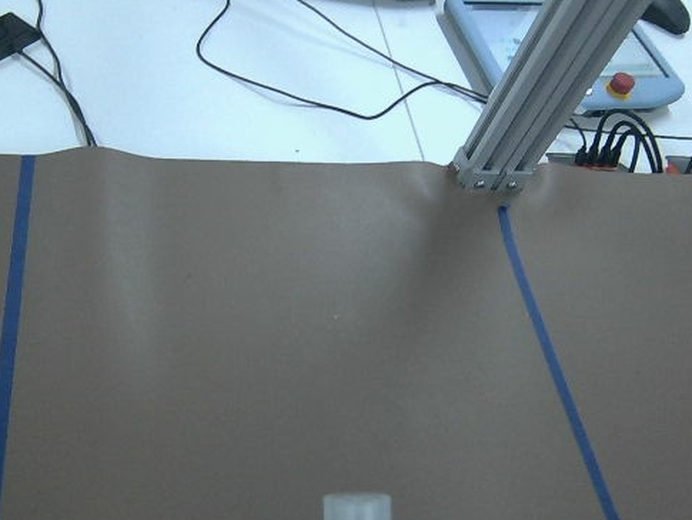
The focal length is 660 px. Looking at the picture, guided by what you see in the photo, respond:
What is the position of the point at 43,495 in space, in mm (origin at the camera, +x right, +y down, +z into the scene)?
(-178, 139, 381)

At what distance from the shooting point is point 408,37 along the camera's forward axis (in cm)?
90.7

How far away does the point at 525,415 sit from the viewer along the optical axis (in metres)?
0.495

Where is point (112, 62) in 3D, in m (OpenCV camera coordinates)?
(-0.267, -0.226, 0.747)

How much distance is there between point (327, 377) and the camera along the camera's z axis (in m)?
0.472

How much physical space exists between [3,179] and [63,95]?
23.9cm

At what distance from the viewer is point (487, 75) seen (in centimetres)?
85.9

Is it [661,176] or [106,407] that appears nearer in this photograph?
[106,407]

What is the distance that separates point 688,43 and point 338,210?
2.656 ft

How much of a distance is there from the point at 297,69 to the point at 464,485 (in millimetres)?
550

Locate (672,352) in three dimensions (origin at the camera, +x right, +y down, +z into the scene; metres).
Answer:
(0.272, 0.077, 0.565)

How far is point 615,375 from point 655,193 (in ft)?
0.761

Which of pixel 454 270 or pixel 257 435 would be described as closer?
pixel 257 435

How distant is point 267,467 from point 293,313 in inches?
4.63

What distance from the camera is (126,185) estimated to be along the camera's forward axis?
0.521m

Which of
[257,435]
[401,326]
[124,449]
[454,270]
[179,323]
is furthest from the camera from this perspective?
[454,270]

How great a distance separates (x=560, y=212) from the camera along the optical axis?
62.7 centimetres

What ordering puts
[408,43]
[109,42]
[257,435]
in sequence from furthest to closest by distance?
[408,43] → [109,42] → [257,435]

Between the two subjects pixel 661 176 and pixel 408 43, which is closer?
pixel 661 176

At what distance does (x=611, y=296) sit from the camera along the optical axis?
1.917 ft

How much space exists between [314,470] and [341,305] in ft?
0.427

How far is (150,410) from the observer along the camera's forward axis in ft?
1.398

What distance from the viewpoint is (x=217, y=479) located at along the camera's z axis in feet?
1.353
